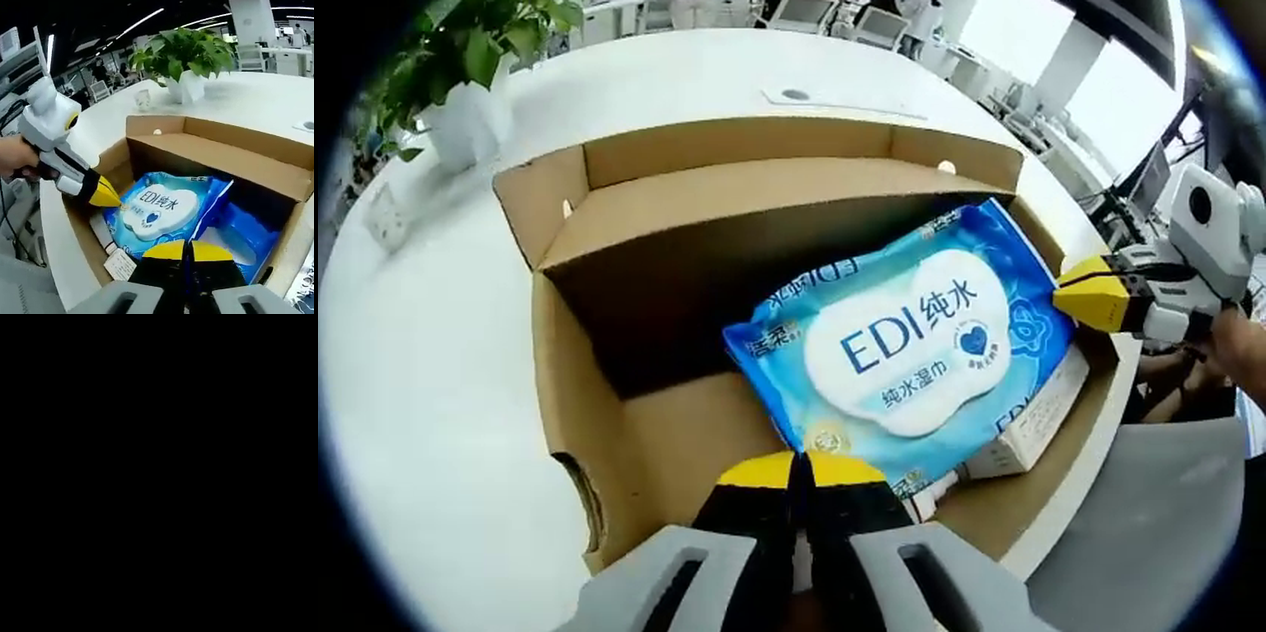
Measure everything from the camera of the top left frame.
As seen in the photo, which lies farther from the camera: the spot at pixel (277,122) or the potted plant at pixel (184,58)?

The potted plant at pixel (184,58).

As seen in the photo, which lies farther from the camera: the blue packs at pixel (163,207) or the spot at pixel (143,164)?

The spot at pixel (143,164).

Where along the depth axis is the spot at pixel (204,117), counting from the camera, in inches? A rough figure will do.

19 inches.

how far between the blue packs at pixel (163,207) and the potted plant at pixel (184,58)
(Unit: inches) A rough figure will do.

20 inches.

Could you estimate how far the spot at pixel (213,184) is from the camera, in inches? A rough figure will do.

6 inches.

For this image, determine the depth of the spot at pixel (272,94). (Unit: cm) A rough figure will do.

50 centimetres.

